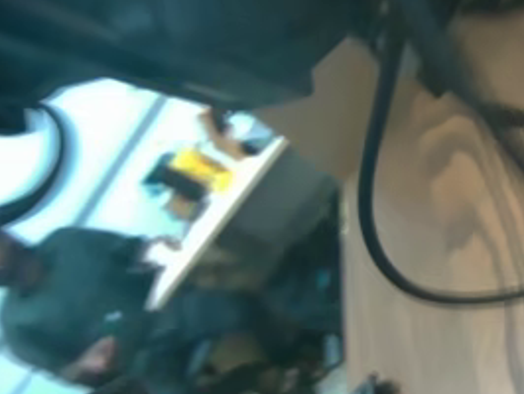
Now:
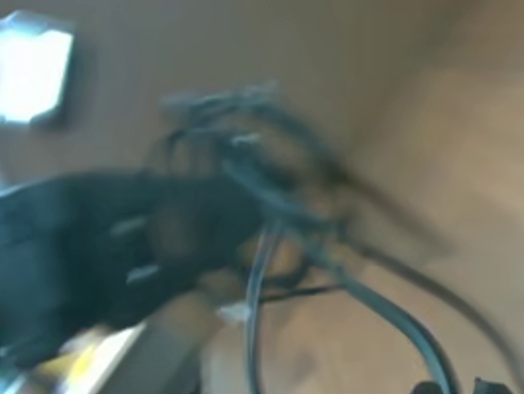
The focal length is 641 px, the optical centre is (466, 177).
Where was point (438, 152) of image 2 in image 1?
out of view
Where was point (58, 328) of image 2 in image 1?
moved
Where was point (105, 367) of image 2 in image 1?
[245, 183]
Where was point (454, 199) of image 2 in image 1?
out of view
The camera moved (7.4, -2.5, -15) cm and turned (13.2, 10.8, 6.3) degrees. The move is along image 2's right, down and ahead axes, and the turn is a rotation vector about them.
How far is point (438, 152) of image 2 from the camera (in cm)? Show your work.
In image 1: out of view, so can't triangulate
Depth ≈ 68.5 cm
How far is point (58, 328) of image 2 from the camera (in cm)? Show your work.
In image 1: it moved, so can't triangulate
Depth ≈ 24.1 cm
